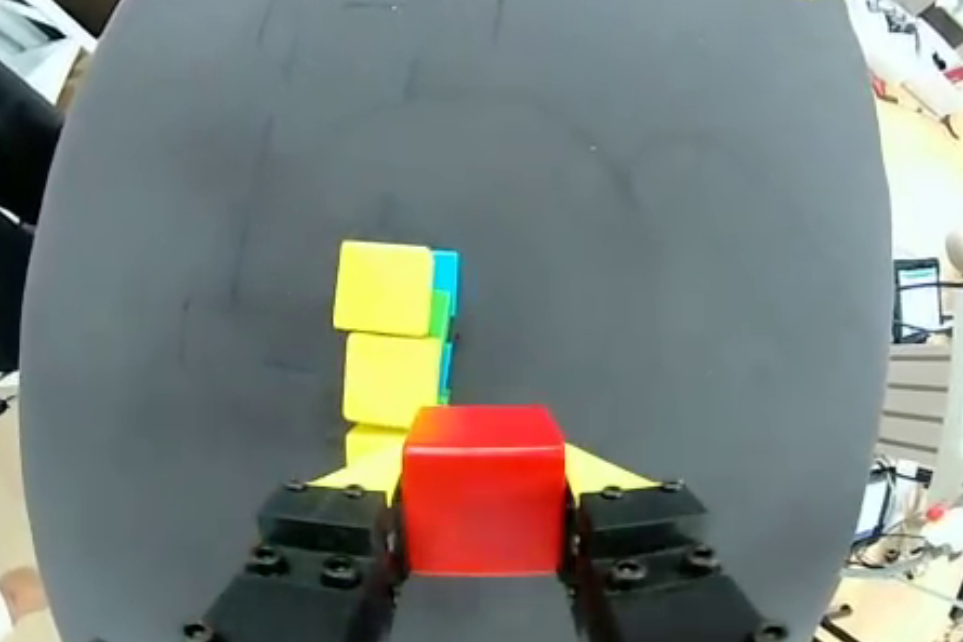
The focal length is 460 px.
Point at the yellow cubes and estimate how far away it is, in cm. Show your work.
Pixel: (390, 377)
Edges: (342, 379), (445, 389)
Size in pixels = √((445 − 342)² + (389 − 379)²) = 103 px
Physical size ≈ 3.5 cm
Distance = focal length × physical size / size in pixels = 460 × 3.5 / 103 = 15.6 cm
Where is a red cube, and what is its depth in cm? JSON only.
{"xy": [485, 493], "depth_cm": 8.2}
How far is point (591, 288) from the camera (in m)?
0.243
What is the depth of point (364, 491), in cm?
7.8
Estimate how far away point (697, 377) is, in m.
0.239
